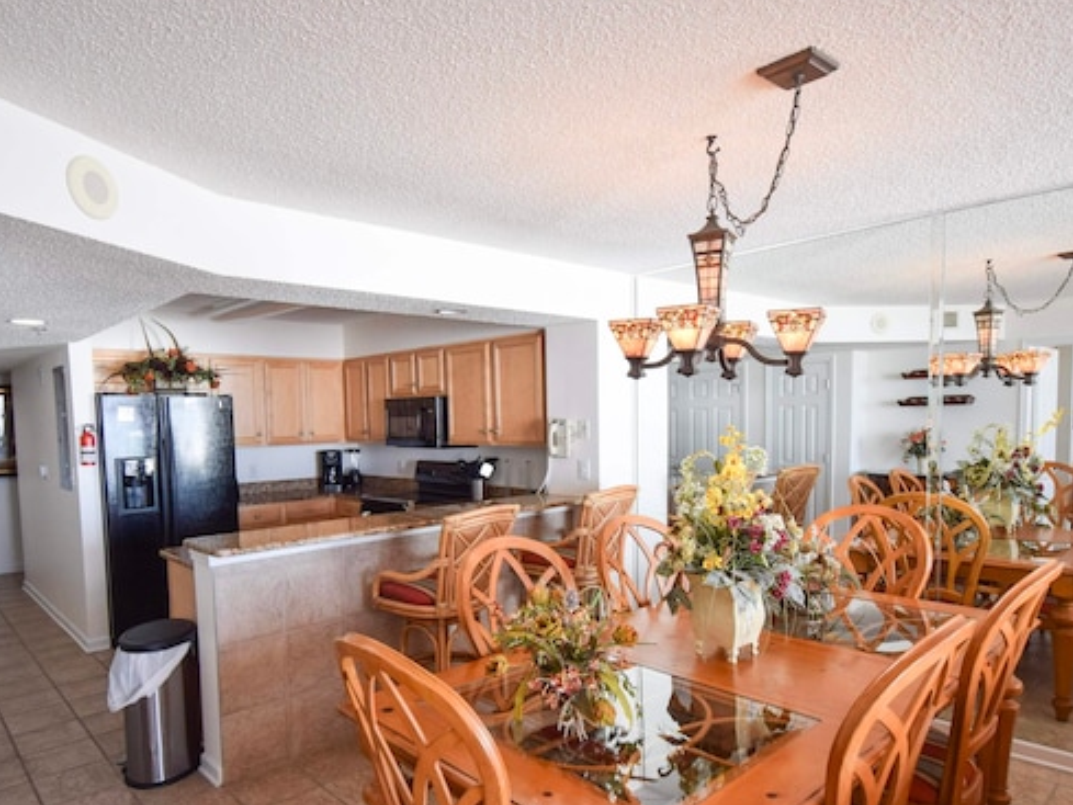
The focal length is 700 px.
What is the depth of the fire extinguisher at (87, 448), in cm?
448.2
